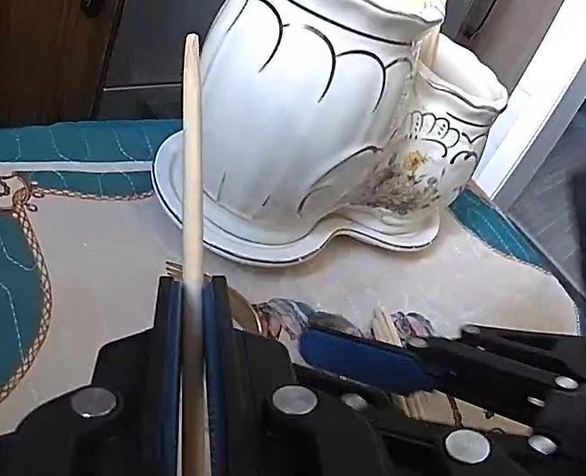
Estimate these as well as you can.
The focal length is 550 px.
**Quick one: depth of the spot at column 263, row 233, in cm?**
Looks like 26 cm.

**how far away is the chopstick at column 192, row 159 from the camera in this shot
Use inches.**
Looks like 5 in.

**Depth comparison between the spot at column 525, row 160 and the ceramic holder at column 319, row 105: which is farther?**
The farther one is the spot at column 525, row 160.

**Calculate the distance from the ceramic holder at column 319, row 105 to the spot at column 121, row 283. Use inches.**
I get 5 in.

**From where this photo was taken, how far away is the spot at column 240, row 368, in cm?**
It's 9 cm away.

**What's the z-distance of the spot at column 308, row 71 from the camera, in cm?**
Maybe 20 cm.

